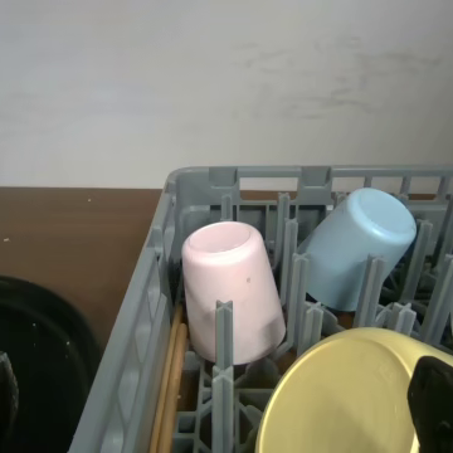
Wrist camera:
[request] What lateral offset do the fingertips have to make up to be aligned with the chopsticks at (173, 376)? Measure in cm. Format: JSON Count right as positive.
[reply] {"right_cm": -2.4}
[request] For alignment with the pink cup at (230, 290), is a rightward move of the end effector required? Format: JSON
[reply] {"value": true}
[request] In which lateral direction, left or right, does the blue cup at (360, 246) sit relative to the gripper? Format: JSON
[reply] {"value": "right"}
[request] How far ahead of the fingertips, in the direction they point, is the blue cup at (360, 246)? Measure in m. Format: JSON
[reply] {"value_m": 0.198}
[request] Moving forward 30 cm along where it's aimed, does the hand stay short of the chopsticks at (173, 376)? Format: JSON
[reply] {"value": false}
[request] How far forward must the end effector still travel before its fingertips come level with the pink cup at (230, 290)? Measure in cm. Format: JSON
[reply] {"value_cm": 15.8}
